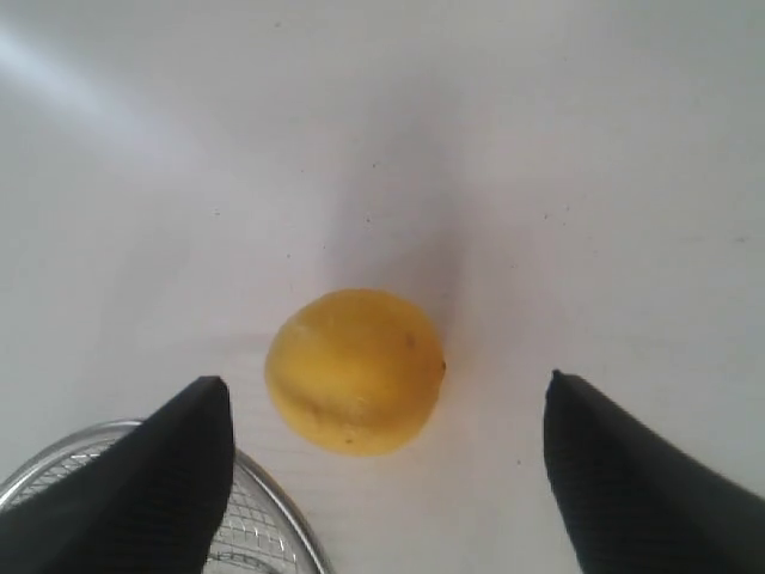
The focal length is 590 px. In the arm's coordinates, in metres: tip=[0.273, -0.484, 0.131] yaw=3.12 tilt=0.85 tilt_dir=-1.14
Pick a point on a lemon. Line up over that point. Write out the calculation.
Lemon: at (355, 372)
Spot straight below the gripper: (515, 453)
Gap right in the image ≈ -0.032 m
Gap up in the image ≈ 0.020 m
Image right, in the arm's axes = (cos(yaw), sin(yaw)) = (cos(3.12), sin(3.12)) = (-1.000, 0.022)
Image up, in the arm's axes = (-sin(yaw), cos(yaw)) = (-0.022, -1.000)
Move = gap right · image right + gap up · image up = -0.032 · (-1.000, 0.022) + 0.020 · (-0.022, -1.000) = (0.032, -0.021) m
Target = tip + move = (0.273, -0.484) + (0.032, -0.021) = (0.305, -0.505) m
Length of the move = √(0.032² + (-0.021)²) = 0.038 m
Lined up before the move (within 0.02 m)? 0.038 ≥ 0.02, so no
